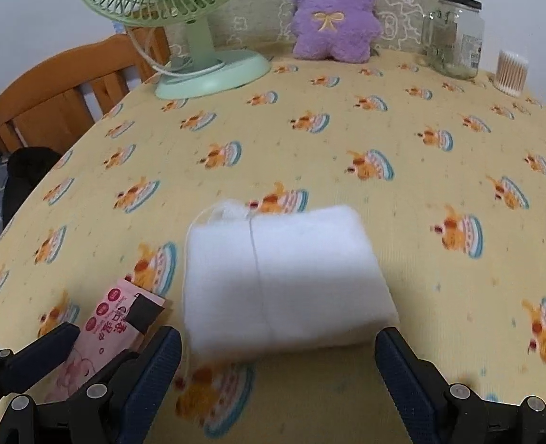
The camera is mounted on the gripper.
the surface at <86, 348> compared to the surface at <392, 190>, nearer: the surface at <86, 348>
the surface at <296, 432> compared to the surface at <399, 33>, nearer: the surface at <296, 432>
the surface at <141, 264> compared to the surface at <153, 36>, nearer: the surface at <141, 264>
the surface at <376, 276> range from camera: 121mm
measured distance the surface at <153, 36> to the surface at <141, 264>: 536mm
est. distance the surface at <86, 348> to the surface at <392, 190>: 209mm
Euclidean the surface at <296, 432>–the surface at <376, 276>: 75mm
